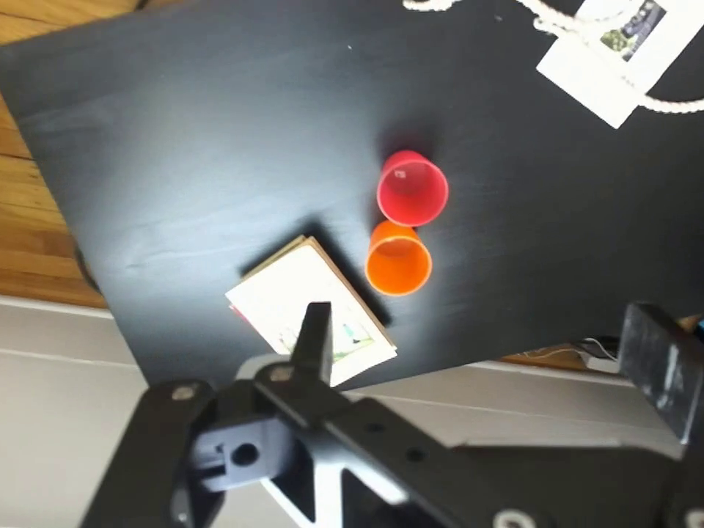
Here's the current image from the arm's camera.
Tell me how far into the scene the black table seen at <598, 212> sits, measured from the camera. Answer in centimetres. Round it. -> 68 cm
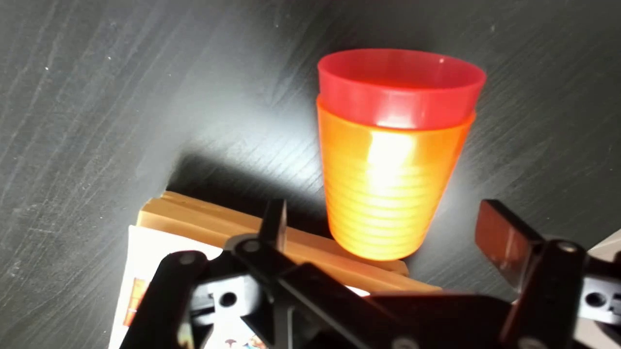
Tell me how far into the scene the red cup seen at <398, 104> sits, measured from the camera. Answer in centimetres. Round it. -> 14 cm
